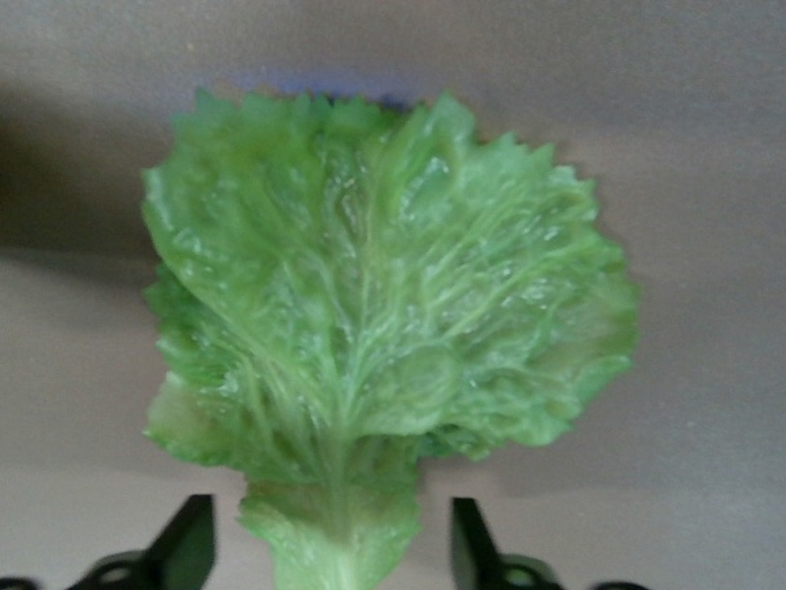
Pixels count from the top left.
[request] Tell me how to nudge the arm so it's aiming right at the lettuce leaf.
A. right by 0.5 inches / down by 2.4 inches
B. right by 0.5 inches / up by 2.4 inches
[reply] B
